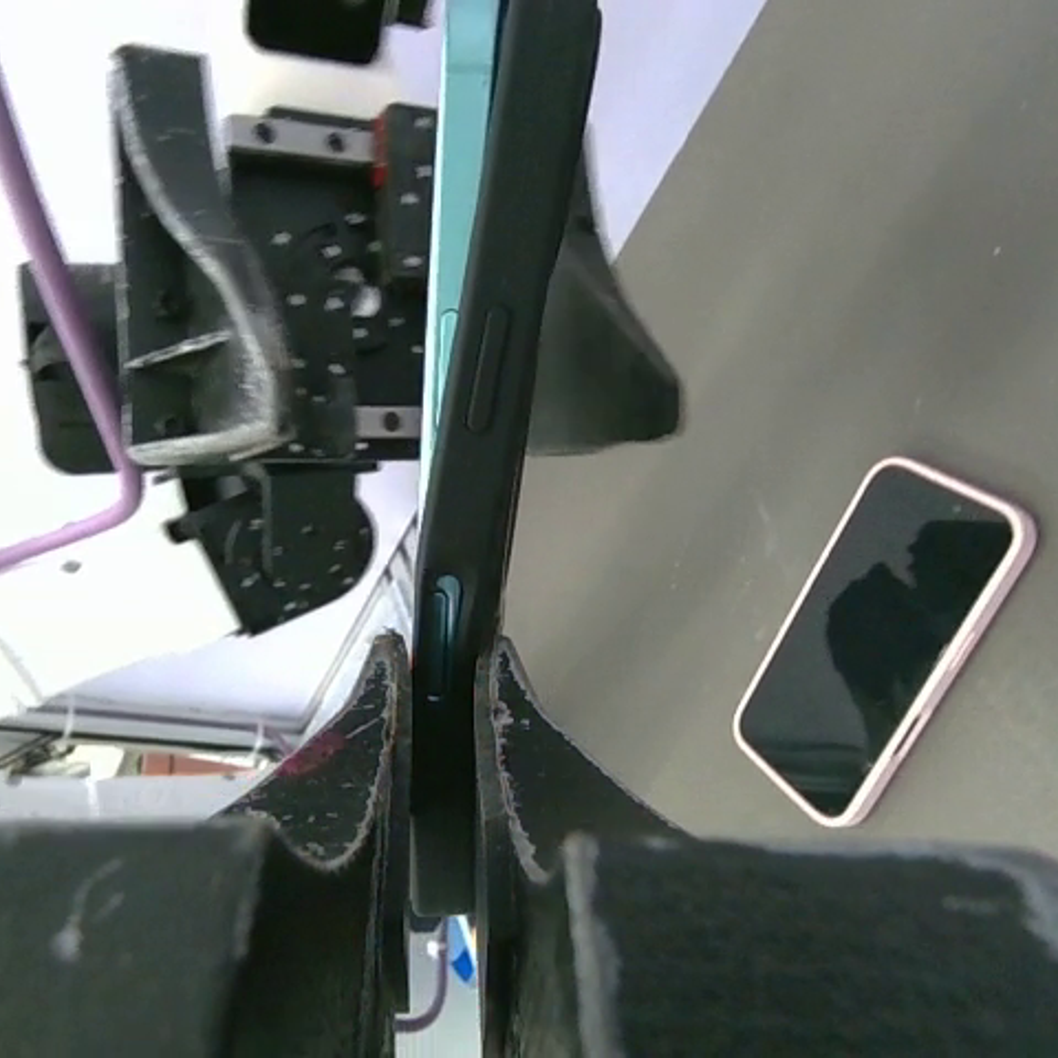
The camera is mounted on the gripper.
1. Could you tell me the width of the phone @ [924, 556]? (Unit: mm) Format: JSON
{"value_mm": 76}
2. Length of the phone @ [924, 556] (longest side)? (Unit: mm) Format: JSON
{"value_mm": 152}
